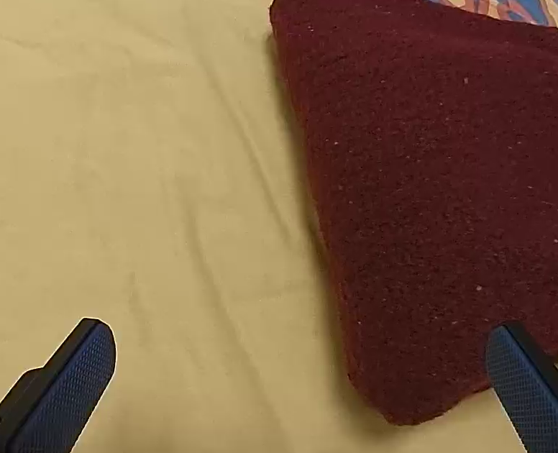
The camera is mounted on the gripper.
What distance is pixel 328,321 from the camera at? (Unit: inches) 8.4 inches
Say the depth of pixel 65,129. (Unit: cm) 21.9 centimeters
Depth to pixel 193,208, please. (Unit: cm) 21.7 centimeters
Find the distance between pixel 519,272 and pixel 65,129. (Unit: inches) 9.5 inches
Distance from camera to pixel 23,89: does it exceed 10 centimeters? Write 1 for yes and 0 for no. 1
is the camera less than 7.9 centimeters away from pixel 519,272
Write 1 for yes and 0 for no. 0
